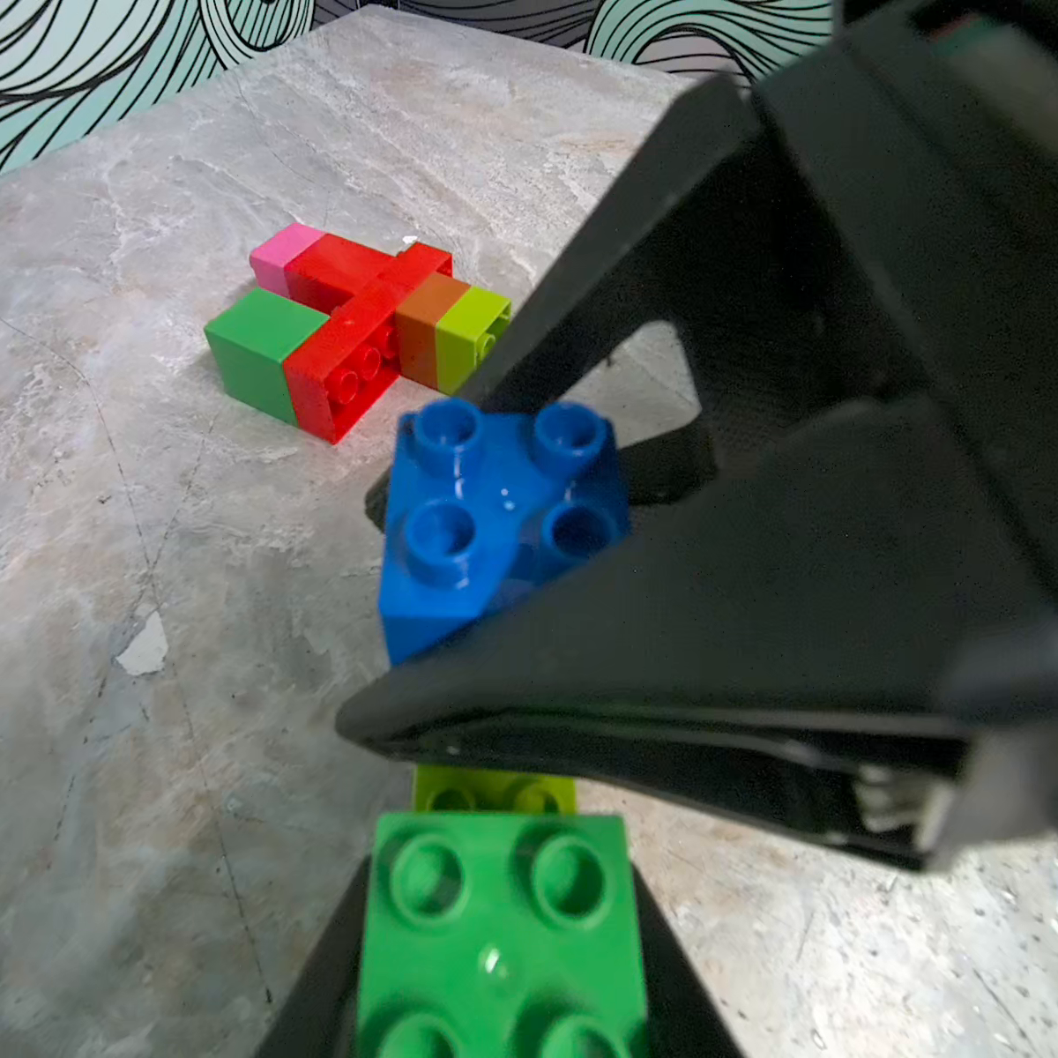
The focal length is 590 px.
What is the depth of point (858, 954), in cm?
15.1
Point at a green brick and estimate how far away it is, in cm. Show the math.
Pixel: (498, 942)
Endpoints: (364, 935), (637, 935)
Size in the image = 637 - 364 = 273 px
Physical size ~ 2.9 cm
Depth = focal length * physical size / size in the image = 590 * 2.9 / 273 = 6.3 cm
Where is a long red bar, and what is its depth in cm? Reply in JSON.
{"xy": [357, 353], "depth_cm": 23.8}
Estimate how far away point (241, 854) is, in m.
0.160
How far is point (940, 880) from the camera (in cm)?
16.0
